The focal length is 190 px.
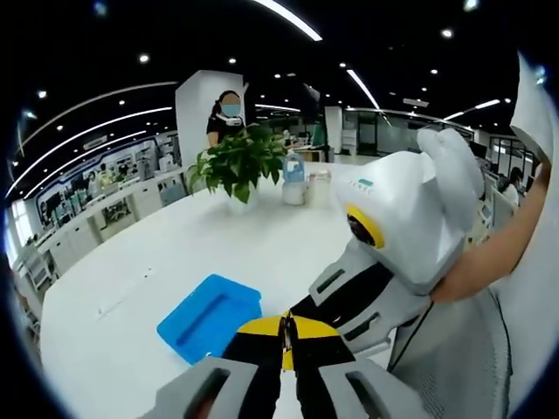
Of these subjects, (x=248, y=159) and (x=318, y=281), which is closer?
(x=318, y=281)

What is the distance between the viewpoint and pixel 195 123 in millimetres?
2364

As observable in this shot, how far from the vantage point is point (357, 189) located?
8.5 cm

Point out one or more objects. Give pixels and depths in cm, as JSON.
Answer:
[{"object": "blue tray", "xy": [210, 317], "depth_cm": 29.5}]

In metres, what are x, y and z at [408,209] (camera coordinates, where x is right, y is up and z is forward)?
(0.050, 0.007, 0.066)

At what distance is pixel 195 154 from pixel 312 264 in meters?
3.055

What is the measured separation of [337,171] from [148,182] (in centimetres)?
237.6

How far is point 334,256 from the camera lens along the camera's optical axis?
1.460 ft

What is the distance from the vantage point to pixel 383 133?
182.74 inches

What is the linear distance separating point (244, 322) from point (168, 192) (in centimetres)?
338.5

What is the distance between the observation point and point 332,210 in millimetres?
679

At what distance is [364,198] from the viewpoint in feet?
0.266

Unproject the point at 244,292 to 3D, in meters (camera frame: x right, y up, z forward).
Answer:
(-0.079, -0.120, 0.307)

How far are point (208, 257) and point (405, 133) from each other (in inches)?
244.73

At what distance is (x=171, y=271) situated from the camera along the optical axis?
1.368ft

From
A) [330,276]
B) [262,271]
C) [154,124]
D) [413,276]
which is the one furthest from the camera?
[154,124]

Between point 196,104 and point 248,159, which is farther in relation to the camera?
point 196,104

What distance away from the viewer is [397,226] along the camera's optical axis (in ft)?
0.225
